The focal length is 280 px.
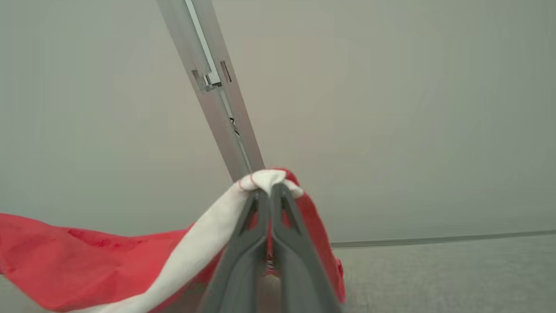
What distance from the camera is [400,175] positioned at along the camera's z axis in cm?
50.4

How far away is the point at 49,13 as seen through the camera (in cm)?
44.1

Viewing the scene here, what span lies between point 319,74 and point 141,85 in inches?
11.89

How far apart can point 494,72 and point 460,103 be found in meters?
0.06

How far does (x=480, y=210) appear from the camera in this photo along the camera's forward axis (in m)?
0.51

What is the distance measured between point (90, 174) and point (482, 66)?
2.421 feet

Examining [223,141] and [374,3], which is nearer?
[374,3]

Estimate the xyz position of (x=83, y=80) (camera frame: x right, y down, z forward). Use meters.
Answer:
(-0.350, -0.138, 0.489)

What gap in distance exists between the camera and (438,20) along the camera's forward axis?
1.277 ft

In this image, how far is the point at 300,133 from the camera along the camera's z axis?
0.49 metres

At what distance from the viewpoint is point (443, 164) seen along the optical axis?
48.3 centimetres

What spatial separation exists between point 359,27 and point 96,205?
65.7 cm

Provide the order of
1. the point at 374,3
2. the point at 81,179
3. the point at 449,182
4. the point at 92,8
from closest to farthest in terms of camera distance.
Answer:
the point at 374,3 → the point at 92,8 → the point at 449,182 → the point at 81,179

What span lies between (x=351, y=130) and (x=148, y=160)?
0.39m

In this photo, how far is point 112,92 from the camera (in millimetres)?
493

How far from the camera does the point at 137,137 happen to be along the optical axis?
20.87 inches

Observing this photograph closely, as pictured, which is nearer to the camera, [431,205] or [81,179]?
[431,205]

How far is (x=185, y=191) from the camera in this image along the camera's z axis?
22.67 inches

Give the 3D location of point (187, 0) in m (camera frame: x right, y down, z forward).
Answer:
(-0.135, -0.230, 0.418)

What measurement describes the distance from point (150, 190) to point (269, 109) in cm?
32.0

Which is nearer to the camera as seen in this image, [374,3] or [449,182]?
[374,3]

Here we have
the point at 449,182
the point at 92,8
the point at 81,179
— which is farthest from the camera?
the point at 81,179

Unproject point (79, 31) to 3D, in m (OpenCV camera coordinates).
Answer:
(-0.329, -0.207, 0.449)
